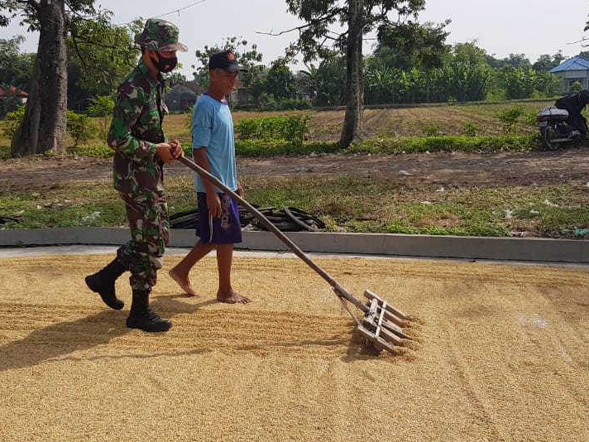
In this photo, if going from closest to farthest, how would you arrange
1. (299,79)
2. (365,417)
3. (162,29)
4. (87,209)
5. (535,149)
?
(365,417)
(162,29)
(87,209)
(535,149)
(299,79)

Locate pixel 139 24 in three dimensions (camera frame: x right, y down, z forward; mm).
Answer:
(-4476, -5668, 20553)

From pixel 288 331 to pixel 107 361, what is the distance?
3.92ft

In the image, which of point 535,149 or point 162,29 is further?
point 535,149

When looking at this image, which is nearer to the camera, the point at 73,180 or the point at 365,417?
the point at 365,417

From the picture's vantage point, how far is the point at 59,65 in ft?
60.8

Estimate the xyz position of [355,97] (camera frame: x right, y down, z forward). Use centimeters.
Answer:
(149, -304, 1773)

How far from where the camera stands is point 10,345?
453 centimetres

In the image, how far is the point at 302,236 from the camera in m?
7.33

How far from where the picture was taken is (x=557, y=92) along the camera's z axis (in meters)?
70.2

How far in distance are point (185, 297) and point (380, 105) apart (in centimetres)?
5280

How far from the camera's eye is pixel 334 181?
11435 millimetres

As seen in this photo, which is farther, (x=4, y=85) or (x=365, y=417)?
(x=4, y=85)

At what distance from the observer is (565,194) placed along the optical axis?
31.1 ft

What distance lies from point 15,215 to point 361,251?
4623 millimetres

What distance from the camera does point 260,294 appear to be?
5.70 m

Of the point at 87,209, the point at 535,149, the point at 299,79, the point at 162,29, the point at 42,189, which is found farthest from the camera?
the point at 299,79

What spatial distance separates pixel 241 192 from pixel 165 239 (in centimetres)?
93

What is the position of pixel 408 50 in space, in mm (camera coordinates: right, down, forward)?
(2857, -4282, 18205)

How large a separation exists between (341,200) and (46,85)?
1187 cm

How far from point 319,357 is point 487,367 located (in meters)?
0.96

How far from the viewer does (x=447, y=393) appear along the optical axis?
12.5 feet

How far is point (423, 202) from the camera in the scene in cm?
933
